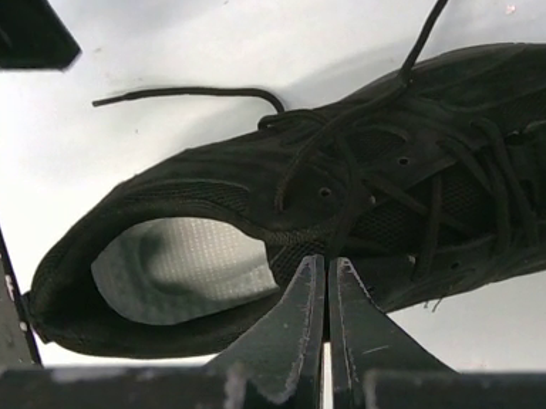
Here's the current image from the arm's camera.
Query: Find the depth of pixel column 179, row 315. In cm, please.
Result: roughly 25.4 cm
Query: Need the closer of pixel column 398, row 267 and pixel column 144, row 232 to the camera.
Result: pixel column 398, row 267
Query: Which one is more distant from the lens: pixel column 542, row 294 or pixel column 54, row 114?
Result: pixel column 54, row 114
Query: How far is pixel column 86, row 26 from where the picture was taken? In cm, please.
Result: roughly 32.1 cm
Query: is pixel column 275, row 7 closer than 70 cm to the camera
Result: yes
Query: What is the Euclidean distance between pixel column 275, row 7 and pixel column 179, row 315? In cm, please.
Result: roughly 16.0 cm
